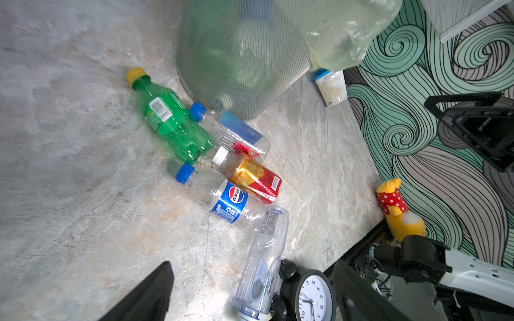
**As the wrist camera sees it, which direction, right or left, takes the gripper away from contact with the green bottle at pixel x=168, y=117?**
Right

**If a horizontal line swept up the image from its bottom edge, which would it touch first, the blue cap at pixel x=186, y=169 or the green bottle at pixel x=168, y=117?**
The blue cap

